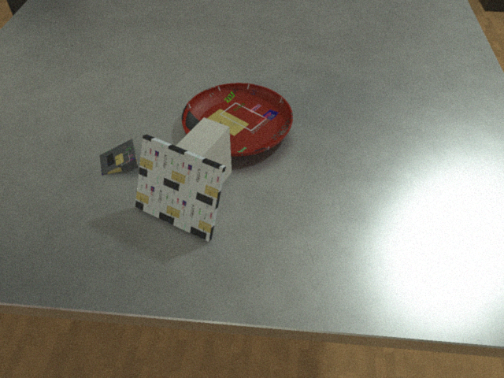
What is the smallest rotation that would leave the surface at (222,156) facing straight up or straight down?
about 90°
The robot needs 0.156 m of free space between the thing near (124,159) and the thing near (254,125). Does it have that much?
no
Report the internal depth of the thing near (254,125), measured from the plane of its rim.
about 0.022 m
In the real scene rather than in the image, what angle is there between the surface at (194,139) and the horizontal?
about 0°
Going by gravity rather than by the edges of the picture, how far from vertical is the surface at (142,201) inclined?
about 25°
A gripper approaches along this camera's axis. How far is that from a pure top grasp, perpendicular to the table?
about 42°
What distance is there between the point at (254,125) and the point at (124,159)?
about 0.239 m
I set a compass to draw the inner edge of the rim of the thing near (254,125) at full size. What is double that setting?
about 0.195 m
